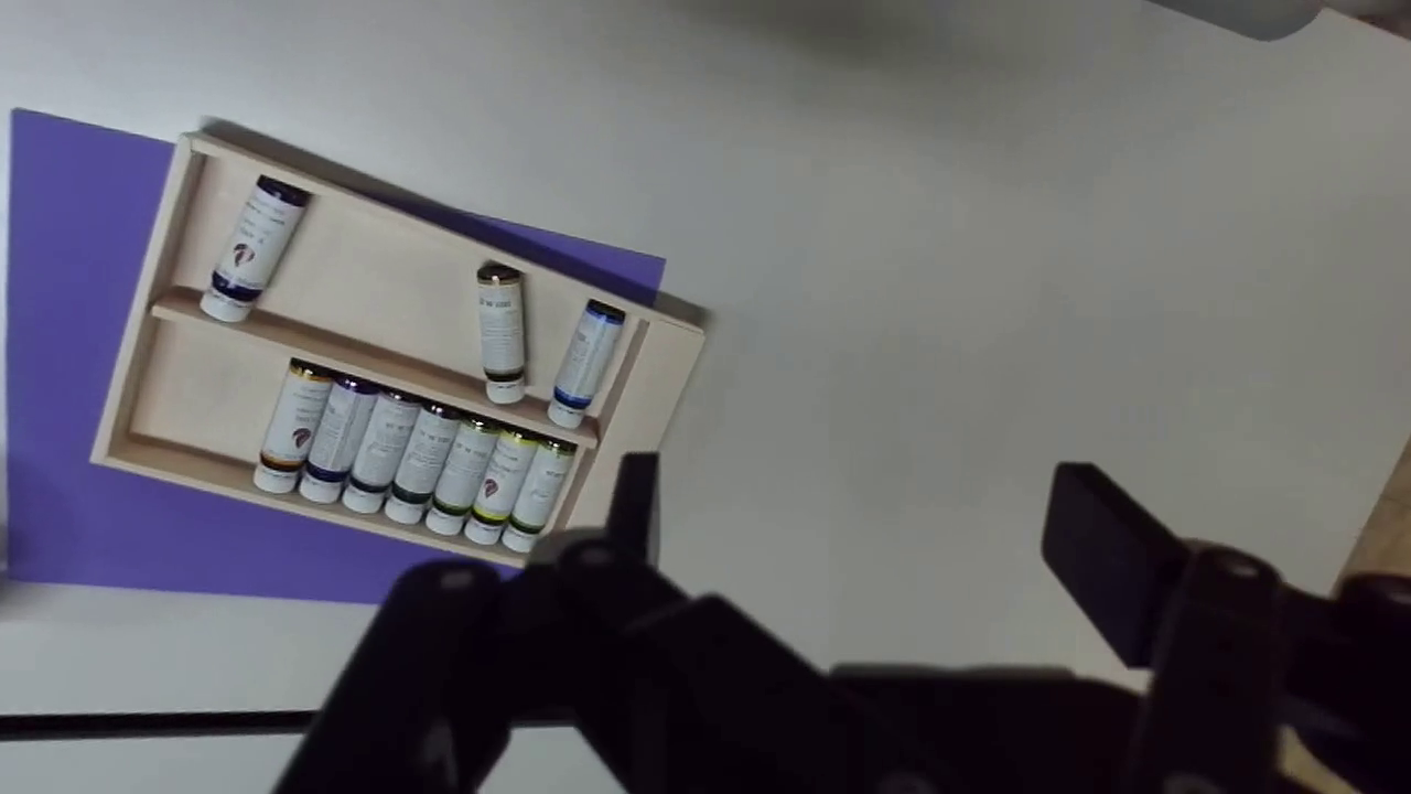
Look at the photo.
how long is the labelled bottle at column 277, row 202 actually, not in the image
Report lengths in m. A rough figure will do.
It's about 0.08 meters long.

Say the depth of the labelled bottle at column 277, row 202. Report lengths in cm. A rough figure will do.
41 centimeters from the camera.

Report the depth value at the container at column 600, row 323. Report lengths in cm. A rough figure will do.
The container at column 600, row 323 sits about 47 centimeters away.

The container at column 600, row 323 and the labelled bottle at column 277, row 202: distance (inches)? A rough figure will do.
Around 7 inches.

